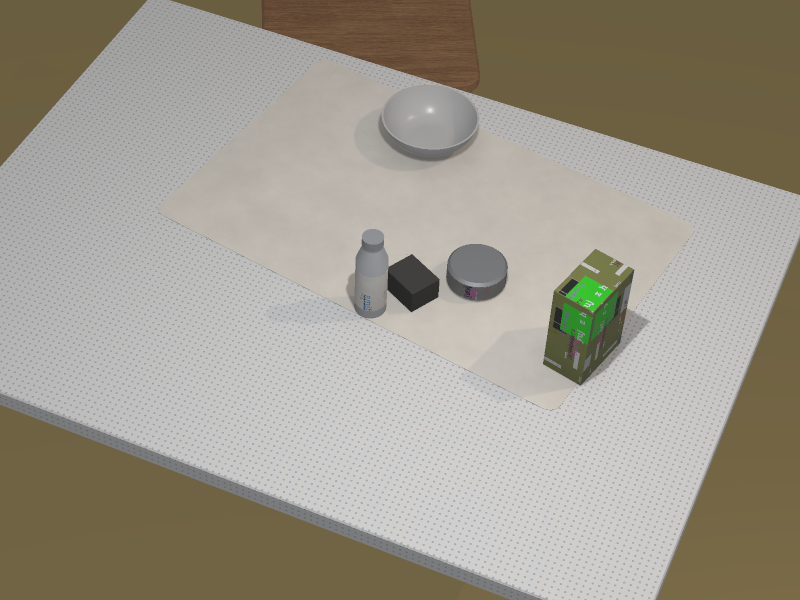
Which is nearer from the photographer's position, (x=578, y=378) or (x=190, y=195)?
(x=578, y=378)

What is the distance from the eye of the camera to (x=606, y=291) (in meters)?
2.307

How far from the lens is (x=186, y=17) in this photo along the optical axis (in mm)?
2894

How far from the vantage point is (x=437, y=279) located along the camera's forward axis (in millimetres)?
2460

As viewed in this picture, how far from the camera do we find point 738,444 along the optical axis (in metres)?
3.550

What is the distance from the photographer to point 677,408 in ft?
7.771

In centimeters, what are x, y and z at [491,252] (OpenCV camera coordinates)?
(12.9, -6.7, 250.4)

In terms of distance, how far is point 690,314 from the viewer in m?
2.487

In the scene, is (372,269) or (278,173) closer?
(372,269)

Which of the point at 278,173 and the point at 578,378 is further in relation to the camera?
the point at 278,173

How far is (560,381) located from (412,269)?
0.861 ft

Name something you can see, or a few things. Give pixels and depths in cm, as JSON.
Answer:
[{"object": "can", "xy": [476, 272], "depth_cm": 247.6}, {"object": "bottle", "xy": [371, 275], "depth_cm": 239.4}]

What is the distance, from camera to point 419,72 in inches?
141.05

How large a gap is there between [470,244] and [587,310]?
28.3cm

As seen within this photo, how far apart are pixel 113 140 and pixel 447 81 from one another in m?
1.047

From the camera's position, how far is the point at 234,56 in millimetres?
2832

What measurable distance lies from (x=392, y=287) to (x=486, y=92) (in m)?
1.856

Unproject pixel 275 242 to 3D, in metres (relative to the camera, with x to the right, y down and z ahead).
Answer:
(-0.179, -0.082, 2.550)
